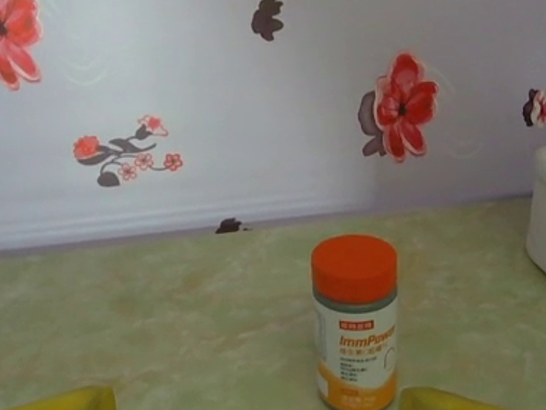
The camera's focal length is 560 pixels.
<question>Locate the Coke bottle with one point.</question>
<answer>Not in the image</answer>
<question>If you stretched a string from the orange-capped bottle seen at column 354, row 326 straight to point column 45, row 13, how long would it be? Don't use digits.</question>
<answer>Four hundred thirty-two millimetres</answer>
